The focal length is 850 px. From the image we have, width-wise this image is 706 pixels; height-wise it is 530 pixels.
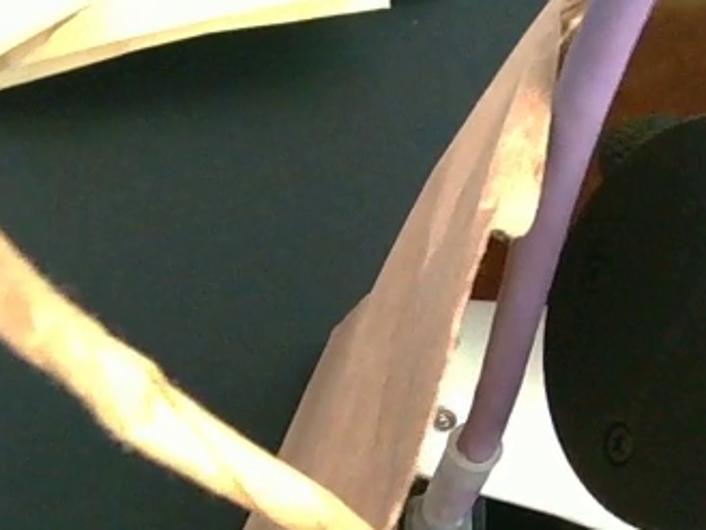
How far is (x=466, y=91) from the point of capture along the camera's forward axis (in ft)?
1.728

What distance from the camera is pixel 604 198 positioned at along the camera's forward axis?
13.0 cm

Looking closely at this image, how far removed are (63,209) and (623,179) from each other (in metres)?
0.342

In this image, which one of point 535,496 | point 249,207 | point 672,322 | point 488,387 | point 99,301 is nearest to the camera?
point 672,322

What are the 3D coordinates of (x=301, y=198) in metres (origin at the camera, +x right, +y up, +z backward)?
(-0.028, 0.035, -0.458)

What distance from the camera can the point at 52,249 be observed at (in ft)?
1.323

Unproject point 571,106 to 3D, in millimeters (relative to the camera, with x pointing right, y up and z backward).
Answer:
(27, 19, -104)

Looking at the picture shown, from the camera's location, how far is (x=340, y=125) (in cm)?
48.7

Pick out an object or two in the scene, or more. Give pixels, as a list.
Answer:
- paper wall (378, 428)

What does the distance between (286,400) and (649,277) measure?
300mm

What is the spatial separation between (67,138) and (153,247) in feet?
0.243

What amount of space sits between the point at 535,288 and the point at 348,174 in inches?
13.94

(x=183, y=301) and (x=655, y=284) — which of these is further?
(x=183, y=301)

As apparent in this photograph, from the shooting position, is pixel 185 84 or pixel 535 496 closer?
pixel 535 496

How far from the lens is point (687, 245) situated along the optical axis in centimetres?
11.3

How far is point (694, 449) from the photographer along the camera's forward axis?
0.107 metres

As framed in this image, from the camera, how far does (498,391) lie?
0.142m

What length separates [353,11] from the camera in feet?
1.736
